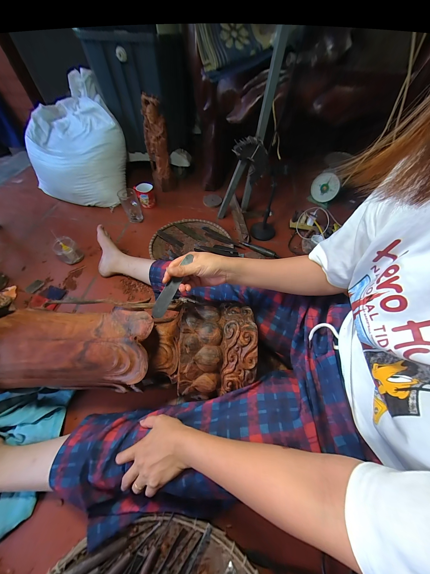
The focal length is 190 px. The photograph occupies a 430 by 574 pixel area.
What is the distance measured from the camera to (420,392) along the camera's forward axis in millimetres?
182

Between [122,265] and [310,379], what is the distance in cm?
65.5

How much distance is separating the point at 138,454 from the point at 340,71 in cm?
118.1

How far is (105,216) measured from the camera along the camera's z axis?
3.009 ft

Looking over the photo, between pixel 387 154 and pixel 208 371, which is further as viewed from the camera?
pixel 387 154

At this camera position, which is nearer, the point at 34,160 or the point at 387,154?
the point at 387,154

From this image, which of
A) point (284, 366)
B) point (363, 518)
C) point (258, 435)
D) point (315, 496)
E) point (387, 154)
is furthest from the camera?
point (387, 154)

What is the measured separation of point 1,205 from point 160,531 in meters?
1.417

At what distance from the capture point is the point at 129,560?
352 mm

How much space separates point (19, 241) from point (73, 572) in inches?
42.30

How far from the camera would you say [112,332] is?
0.395m

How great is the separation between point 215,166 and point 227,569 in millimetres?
1441

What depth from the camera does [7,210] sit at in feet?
3.042

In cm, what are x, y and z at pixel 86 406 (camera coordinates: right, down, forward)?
(-33.1, 30.7, 49.6)

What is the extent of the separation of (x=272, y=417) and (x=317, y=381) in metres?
0.111

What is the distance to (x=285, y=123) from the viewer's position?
72.8cm

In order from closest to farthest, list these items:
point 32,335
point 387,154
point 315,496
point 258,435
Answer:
point 315,496 → point 258,435 → point 32,335 → point 387,154

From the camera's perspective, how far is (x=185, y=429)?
1.099 ft

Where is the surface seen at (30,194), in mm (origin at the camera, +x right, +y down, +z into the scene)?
(-964, -480, 1002)

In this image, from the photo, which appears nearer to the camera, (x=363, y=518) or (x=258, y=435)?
(x=363, y=518)

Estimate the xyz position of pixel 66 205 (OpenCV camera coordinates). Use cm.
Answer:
(-75.1, -41.2, 97.1)

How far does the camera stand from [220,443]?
0.286m

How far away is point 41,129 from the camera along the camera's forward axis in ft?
2.911
